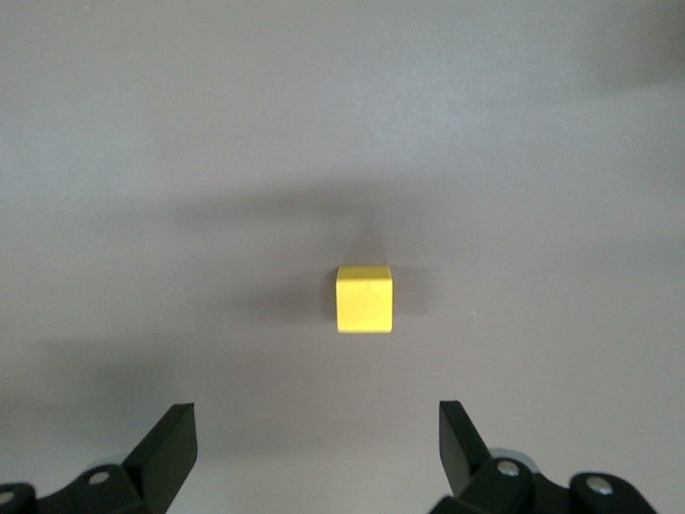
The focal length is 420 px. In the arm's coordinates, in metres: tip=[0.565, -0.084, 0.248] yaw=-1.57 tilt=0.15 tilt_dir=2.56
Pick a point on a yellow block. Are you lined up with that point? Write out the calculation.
Yellow block: pixel (362, 286)
Where the gripper would land: (351, 258)
Gap right in the picture ≈ 0.011 m
Gap up in the picture ≈ -0.015 m
Picture right, in the arm's axes = (cos(yaw), sin(yaw)) = (cos(-1.57), sin(-1.57)) = (0.001, -1.000)
Picture up, in the arm's axes = (-sin(yaw), cos(yaw)) = (1.000, 0.001)
Move = gap right · picture right + gap up · picture up = 0.011 · (0.001, -1.000) + (-0.015) · (1.000, 0.001) = (-0.015, -0.011) m
Target = tip + move = (0.565, -0.084) + (-0.015, -0.011) = (0.550, -0.095) m
Distance to move = √((-0.015)² + (-0.011)²) = 0.019 m
Lined up (within 0.02 m)? 0.019 < 0.02, so yes
